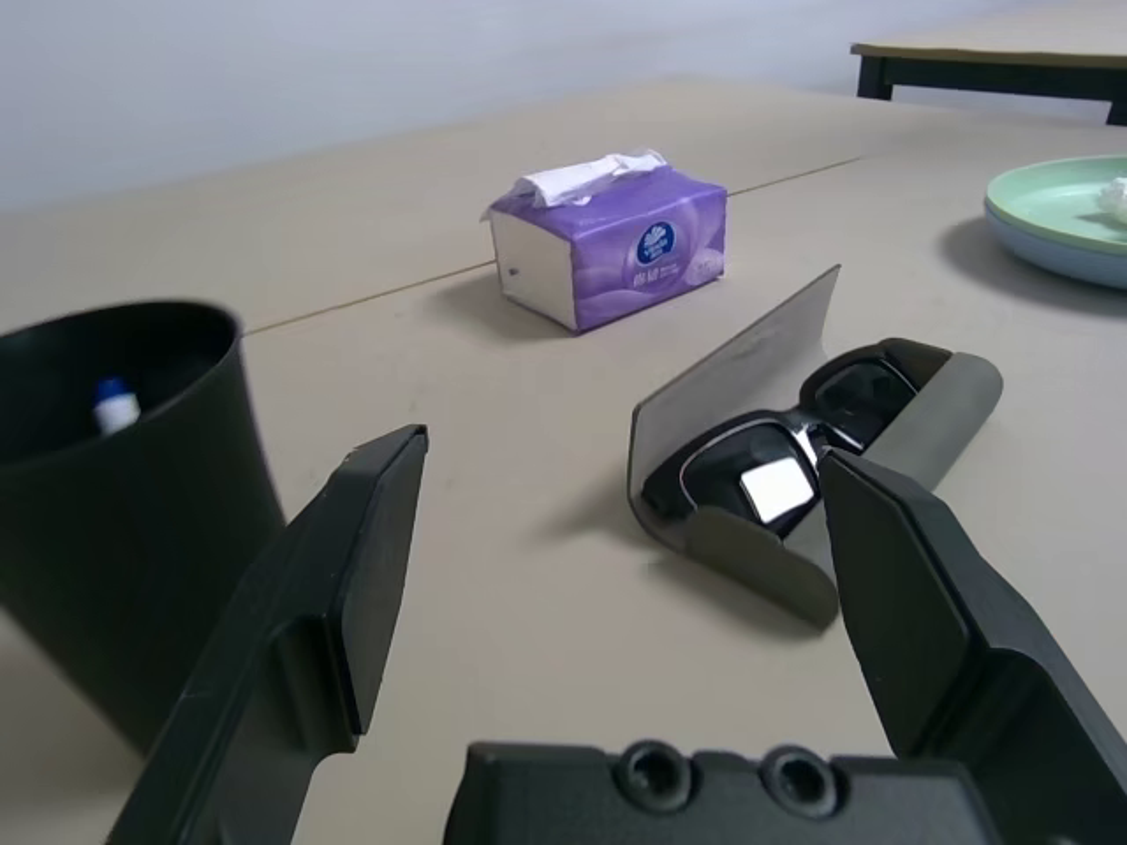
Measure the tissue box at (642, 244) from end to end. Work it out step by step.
Actual size ≈ 14.7 cm
Edge pixels: (499, 272), (724, 229)
Size in pixels = √((724 - 499)² + (272 - 229)²) = 229 px
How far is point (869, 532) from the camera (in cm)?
10.6
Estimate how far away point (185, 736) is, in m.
0.065
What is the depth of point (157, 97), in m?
0.884
